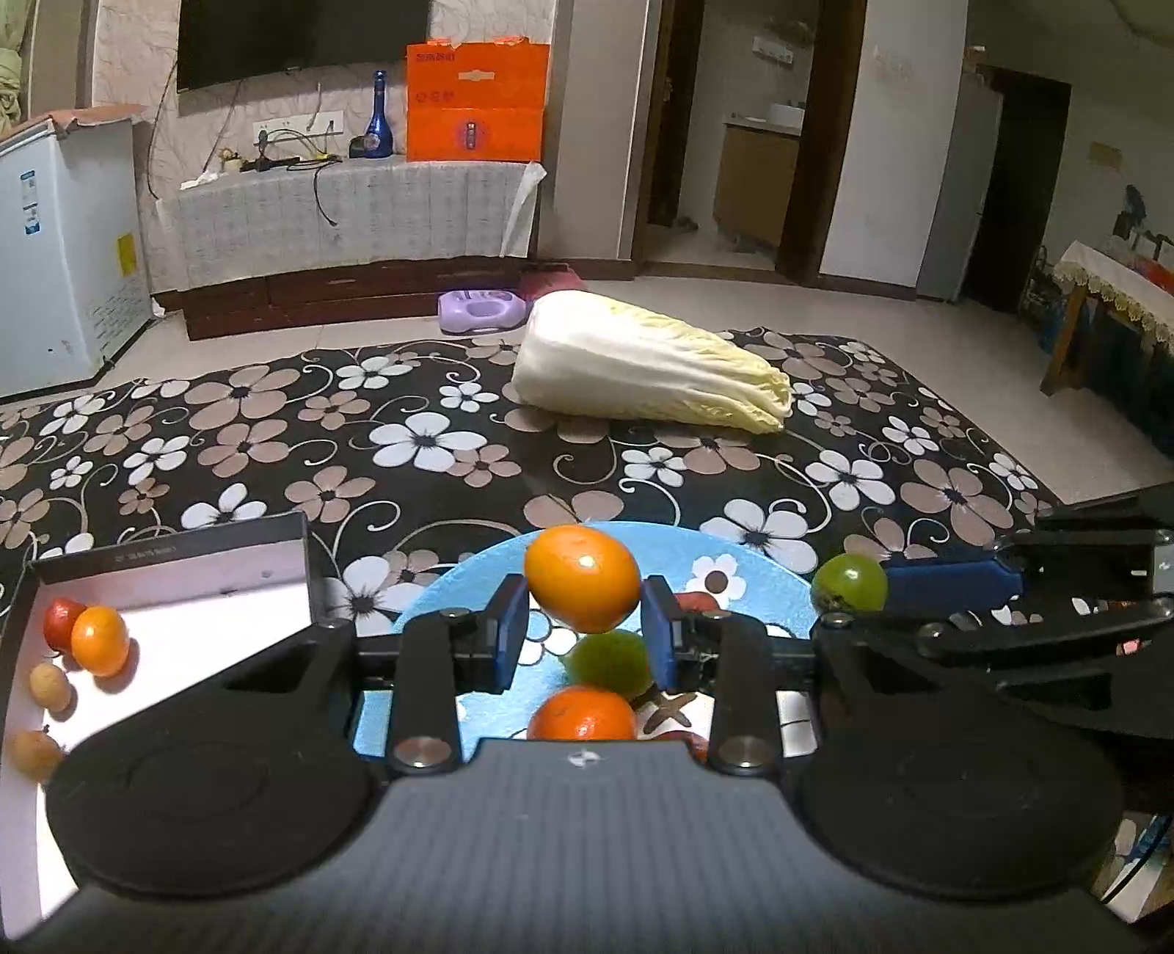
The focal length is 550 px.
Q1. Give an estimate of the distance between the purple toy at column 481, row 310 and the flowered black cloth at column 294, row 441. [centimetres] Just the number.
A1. 132.2

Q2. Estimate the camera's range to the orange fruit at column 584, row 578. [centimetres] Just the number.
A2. 15.1

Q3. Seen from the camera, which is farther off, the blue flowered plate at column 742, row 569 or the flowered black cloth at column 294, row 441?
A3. flowered black cloth

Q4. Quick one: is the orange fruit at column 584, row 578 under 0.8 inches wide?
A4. no

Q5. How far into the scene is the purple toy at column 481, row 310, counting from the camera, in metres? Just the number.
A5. 1.587

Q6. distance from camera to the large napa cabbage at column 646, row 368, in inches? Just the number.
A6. 14.1

